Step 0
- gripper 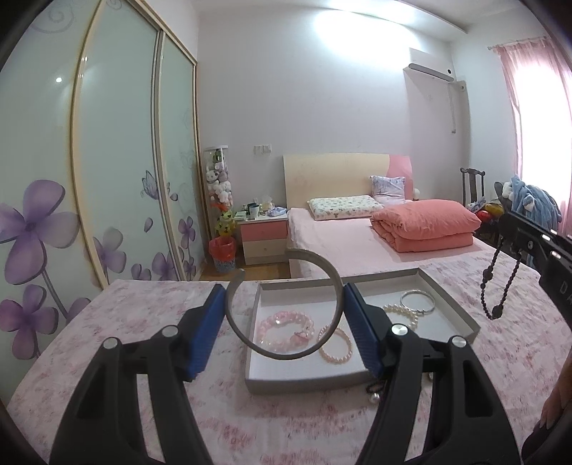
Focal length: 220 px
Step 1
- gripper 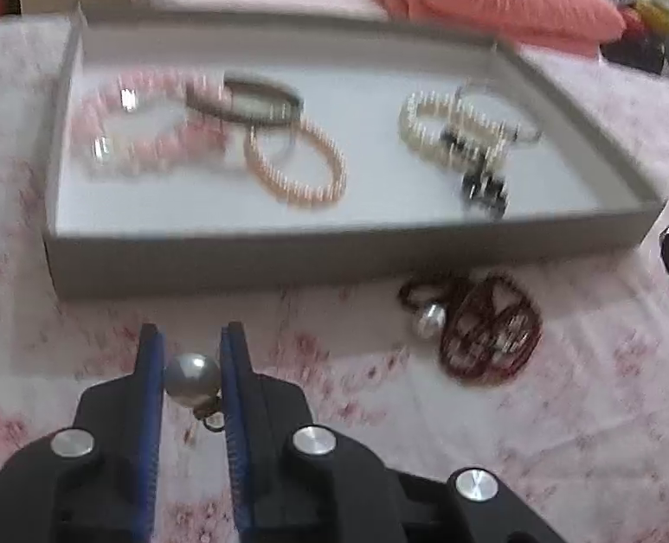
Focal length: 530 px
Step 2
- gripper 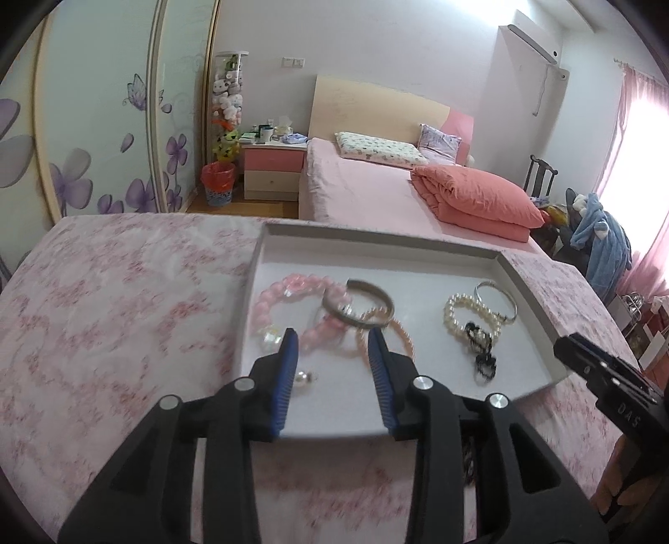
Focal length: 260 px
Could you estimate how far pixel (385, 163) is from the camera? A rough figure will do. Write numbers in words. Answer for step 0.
two hundred sixteen centimetres

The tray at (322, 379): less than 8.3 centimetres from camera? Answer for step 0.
no

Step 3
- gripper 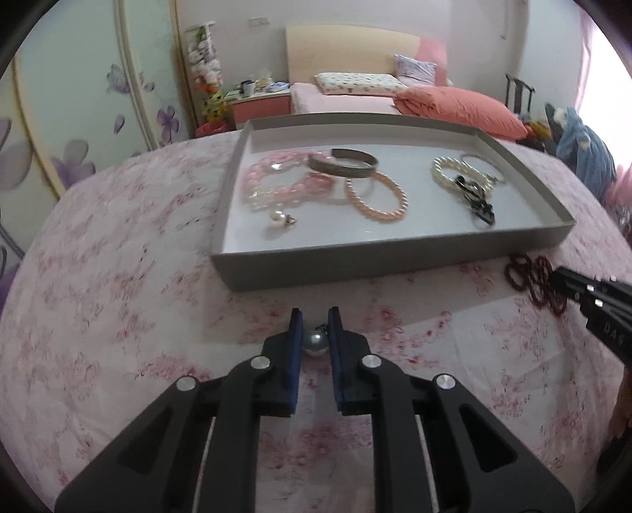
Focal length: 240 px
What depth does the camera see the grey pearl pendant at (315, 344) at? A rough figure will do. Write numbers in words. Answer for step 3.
eleven centimetres

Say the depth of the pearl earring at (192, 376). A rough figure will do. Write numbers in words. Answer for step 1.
eleven centimetres

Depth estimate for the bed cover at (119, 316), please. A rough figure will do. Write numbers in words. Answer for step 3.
thirteen centimetres

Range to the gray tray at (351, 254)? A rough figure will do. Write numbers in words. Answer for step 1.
twenty centimetres

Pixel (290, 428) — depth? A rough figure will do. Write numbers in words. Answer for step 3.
nine centimetres

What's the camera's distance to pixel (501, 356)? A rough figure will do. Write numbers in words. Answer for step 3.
eleven centimetres

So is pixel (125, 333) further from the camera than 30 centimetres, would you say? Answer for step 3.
no

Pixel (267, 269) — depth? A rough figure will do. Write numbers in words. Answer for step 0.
two hundred four centimetres

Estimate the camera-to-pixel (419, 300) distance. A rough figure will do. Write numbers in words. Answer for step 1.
twenty-two centimetres

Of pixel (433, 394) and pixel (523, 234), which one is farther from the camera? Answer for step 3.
pixel (523, 234)

